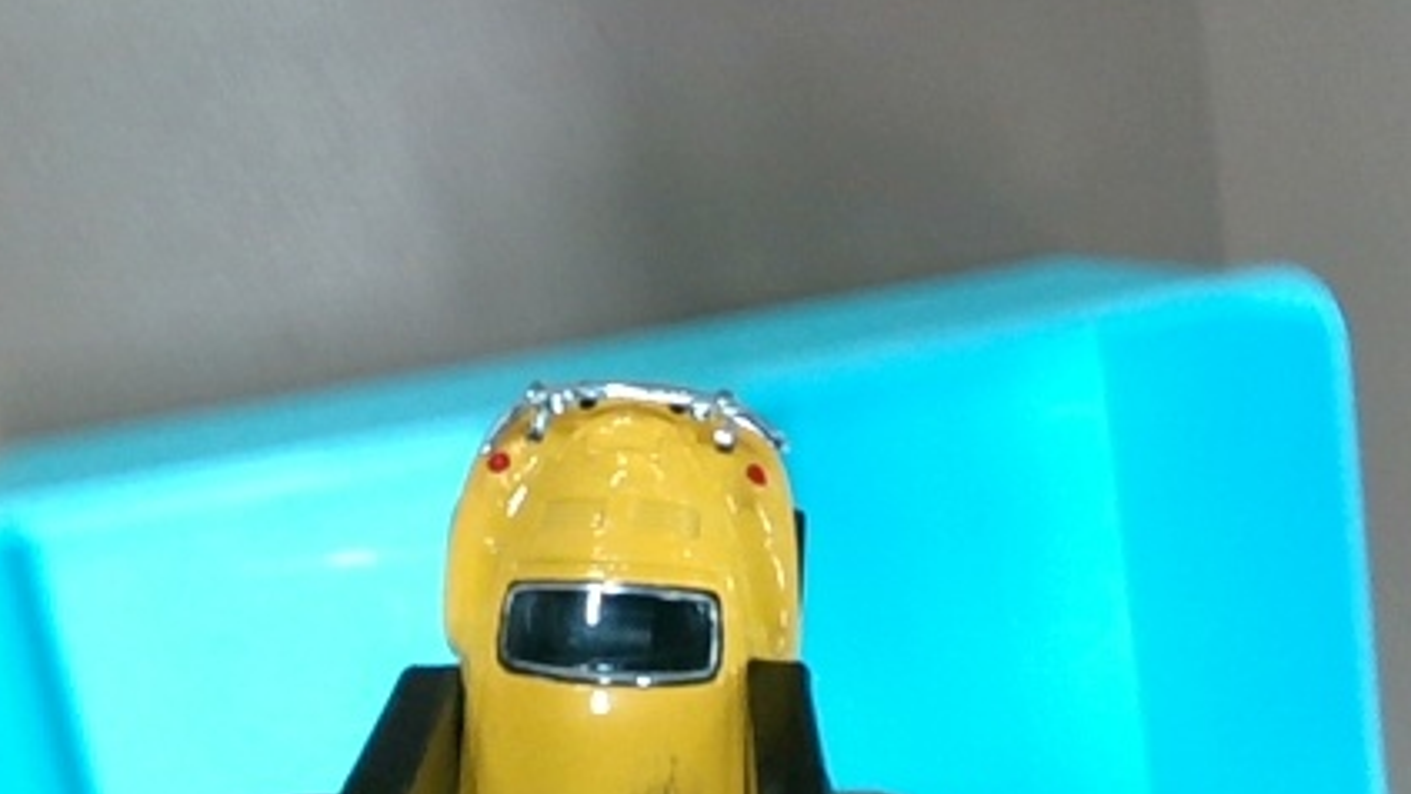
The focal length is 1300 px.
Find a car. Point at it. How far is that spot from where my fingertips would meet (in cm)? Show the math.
Where the fingertips would meet: pixel (599, 736), depth ≈ 16.4 cm
Car: pixel (622, 672), depth ≈ 15.0 cm
Forward = object depth - fingertip depth = 15.0 - 16.4 = -1.4 cm
Right of the fingertips ≈ 0.4 cm
Down from the fingertips ≈ -1.3 cm
Total distance = sqrt(forward^2 + right^2 + down^2) = sqrt((-1.4)^2 + 0.4^2 + (-1.3)^2) = 2.0 cm
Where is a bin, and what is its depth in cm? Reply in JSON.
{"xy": [1205, 535], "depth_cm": 33.2}
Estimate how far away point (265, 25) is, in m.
0.32
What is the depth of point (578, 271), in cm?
34.0
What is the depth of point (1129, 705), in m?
0.38
